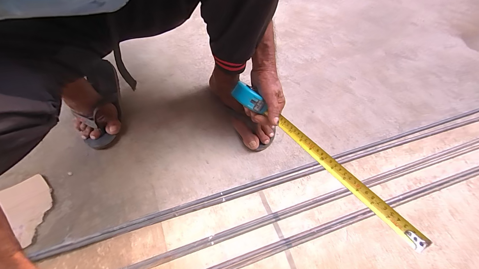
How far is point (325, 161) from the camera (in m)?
0.36
